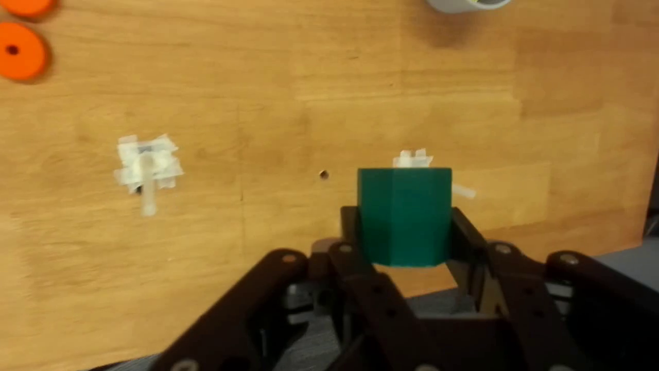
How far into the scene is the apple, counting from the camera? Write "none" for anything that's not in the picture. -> none
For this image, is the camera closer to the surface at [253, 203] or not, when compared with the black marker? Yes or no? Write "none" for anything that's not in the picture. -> none
